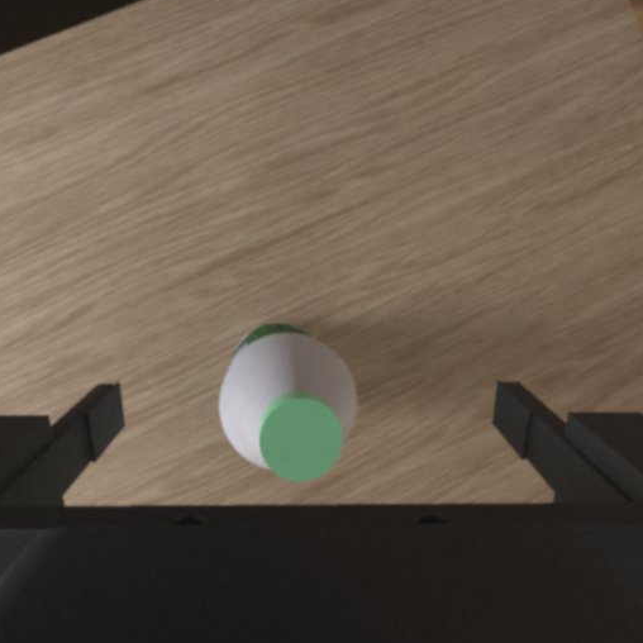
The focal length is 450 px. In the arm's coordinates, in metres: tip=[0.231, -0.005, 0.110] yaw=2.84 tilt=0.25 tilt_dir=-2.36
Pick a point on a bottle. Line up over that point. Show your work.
Bottle: at (294, 417)
Going straight down, the gripper lands at: (289, 367)
Error right in the picture ≈ -0.002 m
Error up in the picture ≈ -0.012 m
Picture right, in the arm's axes = (cos(yaw), sin(yaw)) = (cos(2.84), sin(2.84)) = (-0.955, 0.297)
Picture up, in the arm's axes = (-sin(yaw), cos(yaw)) = (-0.297, -0.955)
Move = error right · picture right + error up · picture up = -0.002 · (-0.955, 0.297) + (-0.012) · (-0.297, -0.955) = (0.005, 0.011) m
Target = tip + move = (0.231, -0.005) + (0.005, 0.011) = (0.236, 0.006) m
Distance to move = √(0.005² + 0.011²) = 0.012 m
Lined up already (within 0.02 m)? 0.012 < 0.02, so yes
